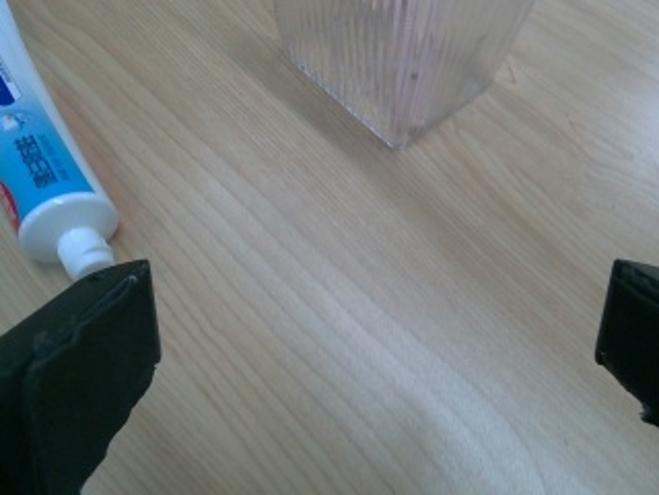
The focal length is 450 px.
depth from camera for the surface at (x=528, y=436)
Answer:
17.1 centimetres
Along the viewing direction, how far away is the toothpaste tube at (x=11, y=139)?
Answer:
18.9 centimetres
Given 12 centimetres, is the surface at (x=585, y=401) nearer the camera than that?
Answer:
nope
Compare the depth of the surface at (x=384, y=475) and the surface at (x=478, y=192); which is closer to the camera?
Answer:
the surface at (x=384, y=475)
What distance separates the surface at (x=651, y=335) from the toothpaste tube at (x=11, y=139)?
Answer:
22.8 centimetres
